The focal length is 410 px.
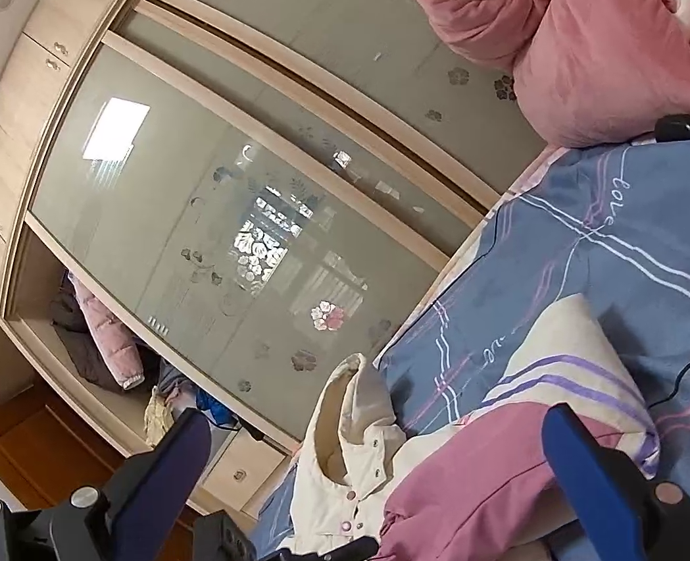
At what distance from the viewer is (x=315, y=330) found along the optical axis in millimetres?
1197

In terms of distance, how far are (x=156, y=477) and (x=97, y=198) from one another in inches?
56.49

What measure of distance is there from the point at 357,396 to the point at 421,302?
44.0 cm

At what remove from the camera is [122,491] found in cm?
7.4

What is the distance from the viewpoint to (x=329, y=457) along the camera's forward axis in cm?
59.0

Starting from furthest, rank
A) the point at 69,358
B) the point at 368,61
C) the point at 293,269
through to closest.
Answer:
the point at 69,358 → the point at 293,269 → the point at 368,61

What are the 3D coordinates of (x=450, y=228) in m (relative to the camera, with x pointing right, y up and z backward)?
(0.291, 0.147, -1.096)

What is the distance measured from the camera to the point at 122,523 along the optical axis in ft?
0.220

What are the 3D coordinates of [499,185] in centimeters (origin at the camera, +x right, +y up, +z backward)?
(41.6, 26.3, -102.5)

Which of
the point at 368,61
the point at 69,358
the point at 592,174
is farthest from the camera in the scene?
the point at 69,358

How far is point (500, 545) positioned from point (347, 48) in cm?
114.4

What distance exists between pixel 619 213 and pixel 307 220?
855 millimetres

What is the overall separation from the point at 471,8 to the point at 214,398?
1339mm

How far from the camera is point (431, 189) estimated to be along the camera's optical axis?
1.081 meters

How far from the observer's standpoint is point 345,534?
47.4 centimetres

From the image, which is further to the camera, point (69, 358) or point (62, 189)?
point (69, 358)

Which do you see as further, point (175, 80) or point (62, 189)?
point (62, 189)

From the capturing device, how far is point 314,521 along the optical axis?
52.2cm

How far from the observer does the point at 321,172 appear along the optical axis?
108.4cm

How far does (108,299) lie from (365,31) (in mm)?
1208

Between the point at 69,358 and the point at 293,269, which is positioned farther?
the point at 69,358

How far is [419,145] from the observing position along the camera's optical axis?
1.031 metres

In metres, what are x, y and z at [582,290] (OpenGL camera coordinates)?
(0.257, -0.009, -0.387)
